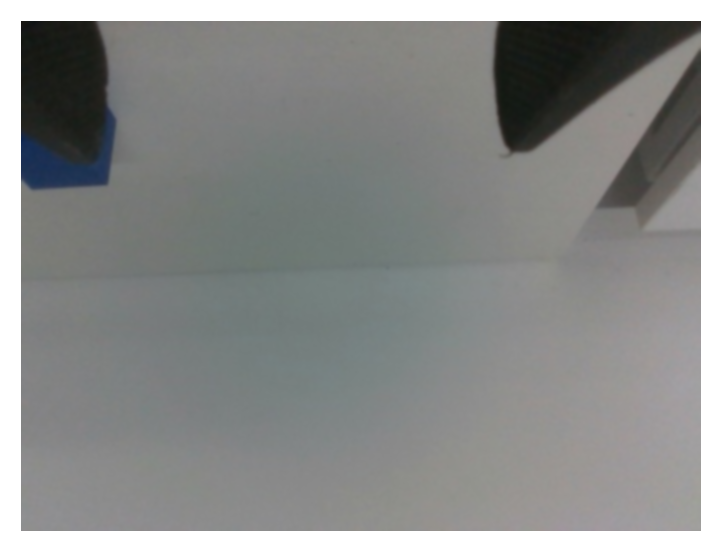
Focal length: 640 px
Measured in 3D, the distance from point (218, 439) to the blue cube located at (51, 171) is thirty centimetres.
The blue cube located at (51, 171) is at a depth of thirty-eight centimetres.
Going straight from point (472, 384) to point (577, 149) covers twenty-four centimetres.
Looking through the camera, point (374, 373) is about sixty-one centimetres away.
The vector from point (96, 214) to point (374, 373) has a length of twenty-nine centimetres.
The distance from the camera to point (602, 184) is fifty-three centimetres.
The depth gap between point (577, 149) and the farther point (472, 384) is thirteen centimetres.
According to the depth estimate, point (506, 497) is fifty-seven centimetres from the camera.
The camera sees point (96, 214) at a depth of fifty-three centimetres.
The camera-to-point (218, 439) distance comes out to fifty-eight centimetres.
